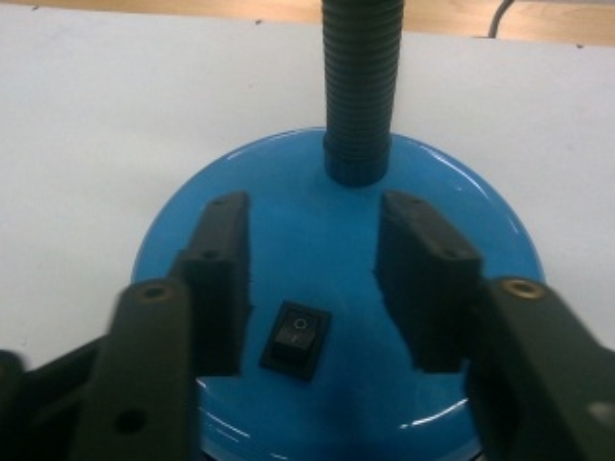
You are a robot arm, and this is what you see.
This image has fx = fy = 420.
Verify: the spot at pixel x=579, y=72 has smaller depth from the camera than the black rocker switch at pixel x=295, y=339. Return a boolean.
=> False
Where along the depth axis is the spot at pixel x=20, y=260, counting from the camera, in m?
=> 0.163
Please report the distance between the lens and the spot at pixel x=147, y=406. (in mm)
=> 50
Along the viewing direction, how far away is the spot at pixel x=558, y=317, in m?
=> 0.068
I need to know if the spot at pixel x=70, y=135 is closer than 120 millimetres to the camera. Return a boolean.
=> False
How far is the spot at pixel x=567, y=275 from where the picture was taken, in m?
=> 0.152
